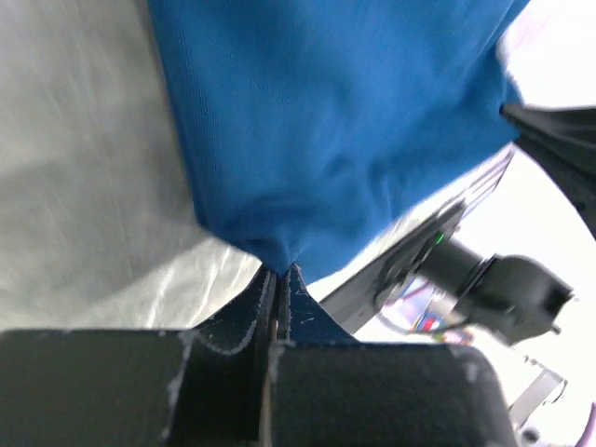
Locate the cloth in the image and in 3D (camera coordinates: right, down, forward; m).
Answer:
(326, 130), at (0.014, -0.045, 0.172)

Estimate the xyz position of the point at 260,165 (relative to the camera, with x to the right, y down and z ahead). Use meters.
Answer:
(-0.015, -0.025, 0.152)

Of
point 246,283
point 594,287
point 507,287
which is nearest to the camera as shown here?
point 246,283

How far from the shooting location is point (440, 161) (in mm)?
240

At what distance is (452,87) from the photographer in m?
0.244

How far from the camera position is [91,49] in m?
0.089

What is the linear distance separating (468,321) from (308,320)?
38.0cm

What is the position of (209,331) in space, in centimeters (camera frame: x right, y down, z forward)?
(-1.8, 2.2, 7.7)

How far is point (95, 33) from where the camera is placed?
3.44 inches

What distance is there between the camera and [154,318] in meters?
0.160

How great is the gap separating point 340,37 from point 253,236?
0.287ft

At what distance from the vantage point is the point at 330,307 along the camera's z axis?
32.3 cm

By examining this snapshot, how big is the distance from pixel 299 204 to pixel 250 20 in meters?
0.087

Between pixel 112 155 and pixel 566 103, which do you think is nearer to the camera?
pixel 112 155

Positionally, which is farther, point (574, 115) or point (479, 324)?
point (479, 324)

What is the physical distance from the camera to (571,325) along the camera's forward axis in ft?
1.147

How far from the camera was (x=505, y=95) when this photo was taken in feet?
0.871

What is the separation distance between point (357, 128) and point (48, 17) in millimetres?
141
